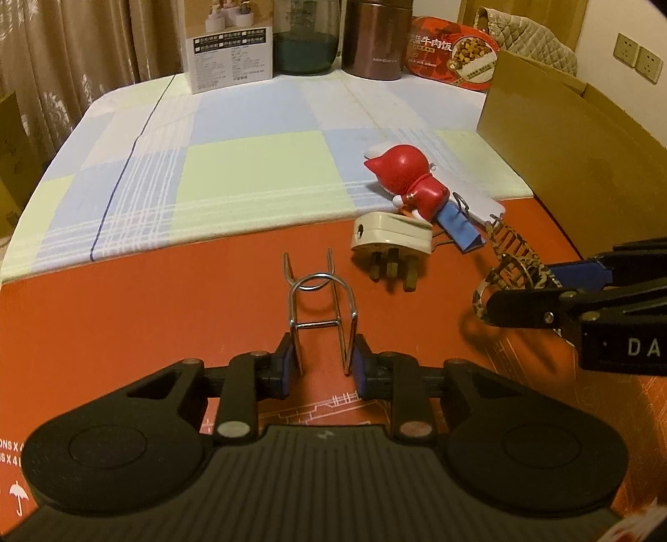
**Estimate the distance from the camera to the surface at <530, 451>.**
about 45 mm

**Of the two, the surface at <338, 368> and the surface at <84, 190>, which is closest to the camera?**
the surface at <338, 368>

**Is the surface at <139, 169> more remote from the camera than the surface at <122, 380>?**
yep

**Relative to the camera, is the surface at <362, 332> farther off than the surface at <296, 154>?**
nope

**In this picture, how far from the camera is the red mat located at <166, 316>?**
about 179 mm

